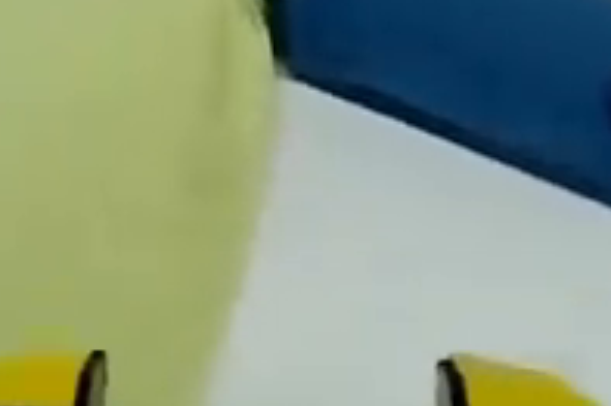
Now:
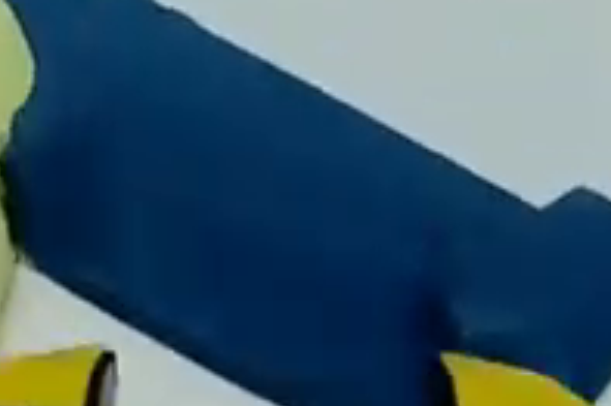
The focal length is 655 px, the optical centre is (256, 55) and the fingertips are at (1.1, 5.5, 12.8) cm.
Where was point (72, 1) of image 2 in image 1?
out of view
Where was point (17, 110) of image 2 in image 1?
out of view
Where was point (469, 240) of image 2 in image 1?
out of view
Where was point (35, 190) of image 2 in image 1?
[295, 11]
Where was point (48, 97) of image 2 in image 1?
out of view
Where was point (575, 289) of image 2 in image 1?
out of view
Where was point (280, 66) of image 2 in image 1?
out of view
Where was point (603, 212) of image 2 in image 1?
out of view
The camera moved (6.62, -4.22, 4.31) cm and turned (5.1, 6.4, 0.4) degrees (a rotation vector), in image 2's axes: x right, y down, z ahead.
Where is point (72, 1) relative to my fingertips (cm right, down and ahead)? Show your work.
Match in image 1: out of view, so can't triangulate
Depth ~ 34.4 cm
Right of the camera ~ -9.9 cm
Down from the camera ~ -2.9 cm
From the fingertips = (right, down, depth) - fingertips = (-9.9, -2.9, 34.4) - (1.1, 5.5, 12.8) = (-11.0, -8.4, 21.6) cm
Between the fingers? no
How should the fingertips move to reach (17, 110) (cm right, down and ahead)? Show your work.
Match in image 1: out of view, so can't triangulate
Depth ~ 25.8 cm
Right of the camera ~ -9.9 cm
Down from the camera ~ 2.3 cm
From the fingertips = (right, down, depth) - fingertips = (-9.9, 2.3, 25.8) - (1.1, 5.5, 12.8) = (-11.0, -3.2, 13.0) cm
Between the fingers? no
